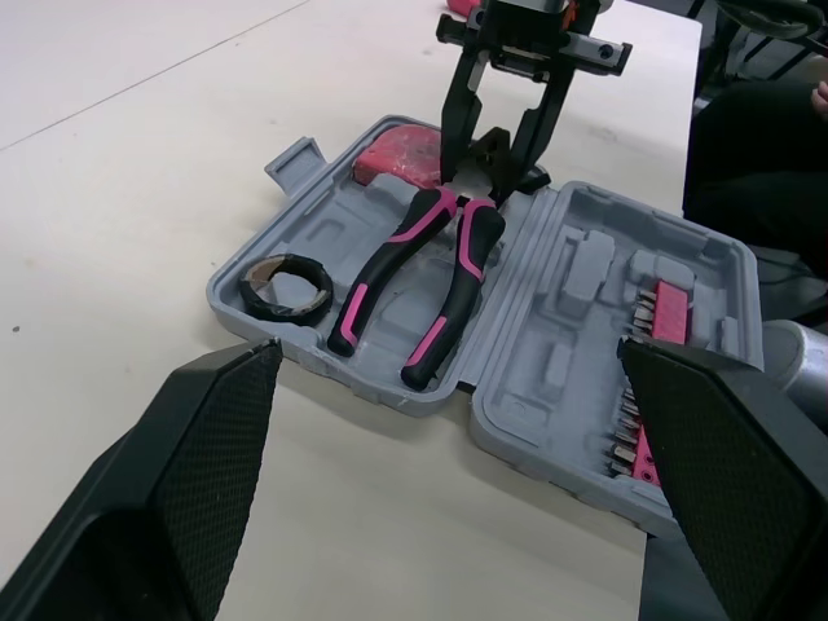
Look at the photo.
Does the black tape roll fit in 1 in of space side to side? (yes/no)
no
